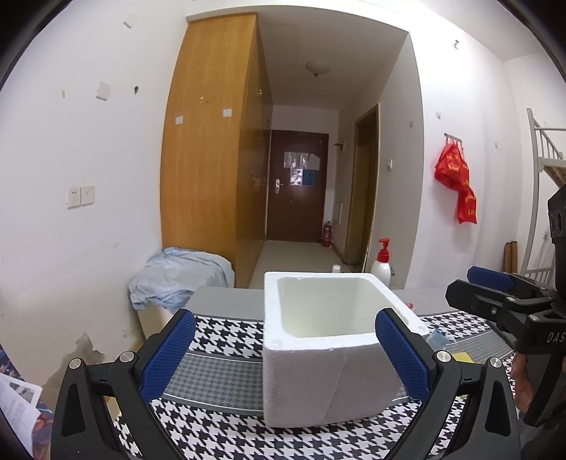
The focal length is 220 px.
### Where along the depth axis is the spot at pixel column 244, row 395, counting from the camera? No need to be exact.
~1 ft

### Where along the depth axis is the spot at pixel column 373, row 210, counting from the camera? No need to be exact.
~7 ft

### Where along the depth axis is the spot at pixel column 195, row 233, counting from the camera? No need to be exact.
~5 ft

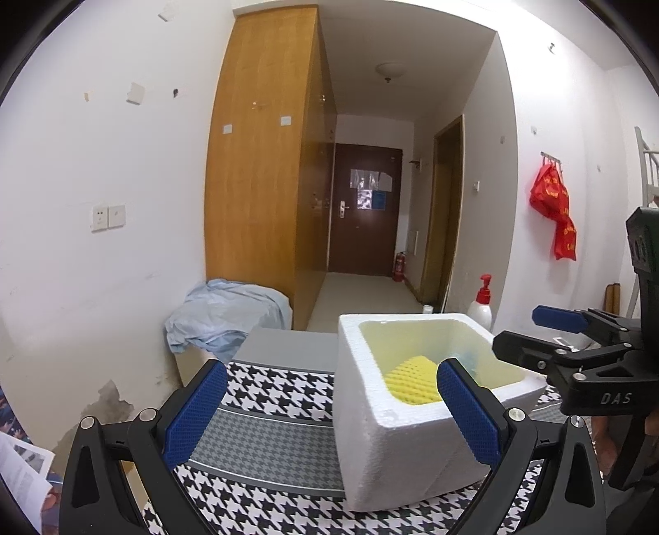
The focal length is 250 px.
### Where along the depth axis is the spot at pixel column 495, row 266, counting from the camera? No need to be exact.
~5 ft

### Where along the depth axis is the spot at pixel column 411, row 322, counting from the camera? No need to be exact.
~1 ft

### Where along the depth axis is the spot at pixel column 229, row 238, counting from the camera? No need to be exact.
~5 ft

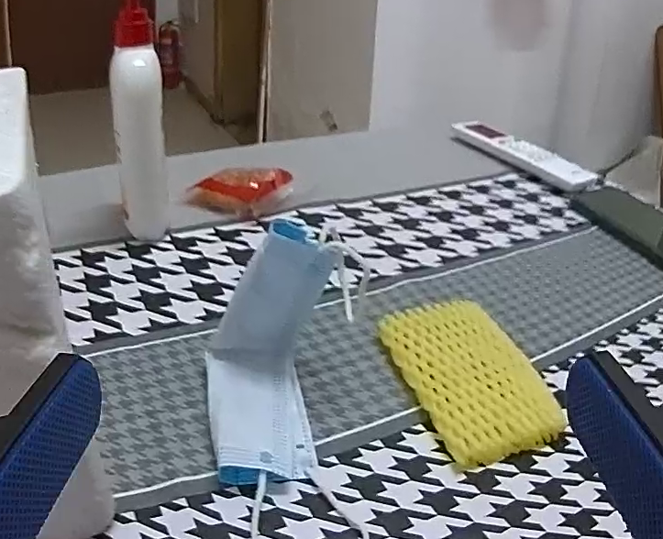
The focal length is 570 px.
### Where along the depth axis is the spot at pixel column 235, row 59, counting from the camera? No need to be exact.
~9 ft

### Where along the depth axis is the spot at pixel column 283, row 122, counting from the camera? No need to be exact.
~7 ft

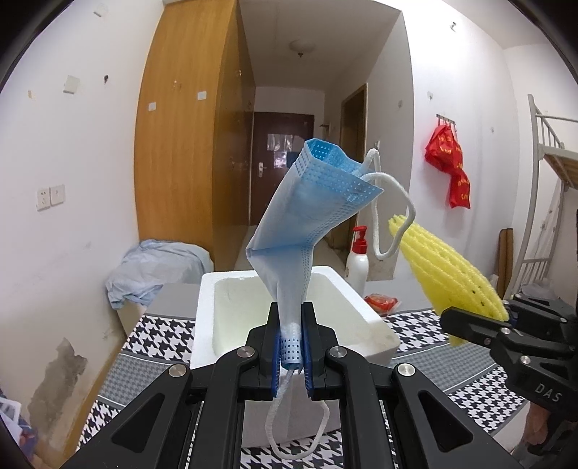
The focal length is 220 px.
### Where along the depth axis is the spot at pixel column 347, row 106, counting from the camera? No need to be exact.
~8 ft

### Where along the depth axis is the spot at pixel column 242, row 106, counting from the camera? No need to be exact.
~7 ft

